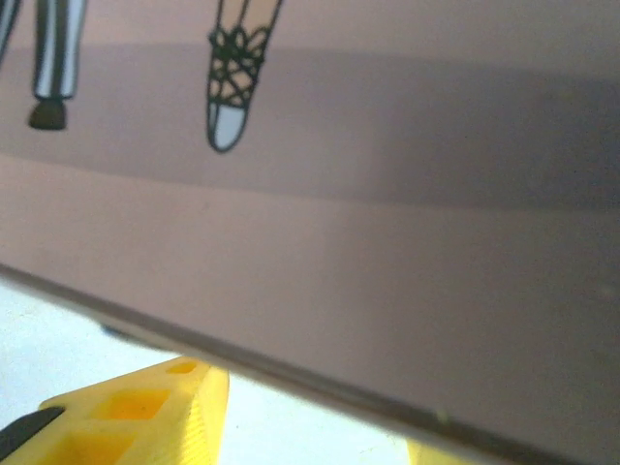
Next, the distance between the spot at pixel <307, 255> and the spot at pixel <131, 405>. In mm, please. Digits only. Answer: 65
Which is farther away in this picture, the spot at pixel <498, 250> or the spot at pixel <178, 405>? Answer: spot at pixel <498, 250>
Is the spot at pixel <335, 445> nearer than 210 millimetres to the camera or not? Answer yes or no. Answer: Yes
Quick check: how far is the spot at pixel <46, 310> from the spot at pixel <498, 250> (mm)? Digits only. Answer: 182
